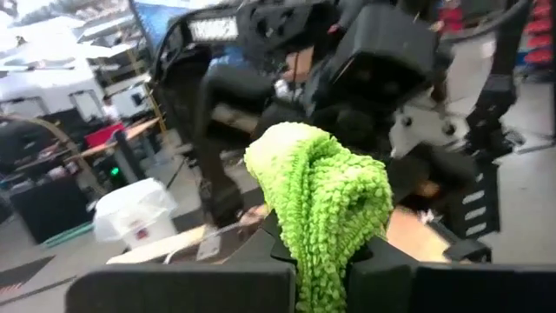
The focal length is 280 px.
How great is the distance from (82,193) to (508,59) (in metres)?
4.547

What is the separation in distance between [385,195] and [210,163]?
1.586ft

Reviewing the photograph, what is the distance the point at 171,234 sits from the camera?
2463 millimetres

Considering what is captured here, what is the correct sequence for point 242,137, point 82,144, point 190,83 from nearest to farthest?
point 242,137, point 190,83, point 82,144

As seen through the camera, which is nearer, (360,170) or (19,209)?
(360,170)

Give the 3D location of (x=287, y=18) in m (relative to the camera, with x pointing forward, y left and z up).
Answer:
(0.227, -0.006, 0.114)

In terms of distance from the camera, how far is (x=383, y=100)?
0.172m

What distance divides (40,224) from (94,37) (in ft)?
10.501

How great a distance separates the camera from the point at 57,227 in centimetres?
372.3

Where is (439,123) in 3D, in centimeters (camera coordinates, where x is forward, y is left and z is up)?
(288.2, -163.5, 36.4)

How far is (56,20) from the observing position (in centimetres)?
456.8

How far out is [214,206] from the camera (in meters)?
0.555

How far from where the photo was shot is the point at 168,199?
233.6 cm

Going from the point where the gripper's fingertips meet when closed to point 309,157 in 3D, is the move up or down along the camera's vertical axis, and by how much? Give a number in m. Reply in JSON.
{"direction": "up", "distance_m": 0.019}

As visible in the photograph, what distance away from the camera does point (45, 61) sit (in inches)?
181.84

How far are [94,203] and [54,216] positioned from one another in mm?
472

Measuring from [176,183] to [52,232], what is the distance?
67.03 inches

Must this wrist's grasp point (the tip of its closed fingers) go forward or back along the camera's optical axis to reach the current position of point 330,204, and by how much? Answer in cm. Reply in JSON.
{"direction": "back", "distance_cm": 3.8}

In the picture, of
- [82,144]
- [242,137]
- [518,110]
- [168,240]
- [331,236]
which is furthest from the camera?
[82,144]

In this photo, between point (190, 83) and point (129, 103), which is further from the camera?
point (129, 103)

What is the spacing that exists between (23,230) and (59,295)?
3059 millimetres

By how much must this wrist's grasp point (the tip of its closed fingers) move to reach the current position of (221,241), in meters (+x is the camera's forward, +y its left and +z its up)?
(0.496, 0.136, -0.157)

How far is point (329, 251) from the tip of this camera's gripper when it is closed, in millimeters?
43

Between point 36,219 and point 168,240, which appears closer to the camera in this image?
point 168,240

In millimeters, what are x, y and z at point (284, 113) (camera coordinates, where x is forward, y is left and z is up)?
(175, -3, 28)

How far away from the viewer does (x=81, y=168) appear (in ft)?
13.285

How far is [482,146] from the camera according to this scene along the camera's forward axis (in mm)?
612
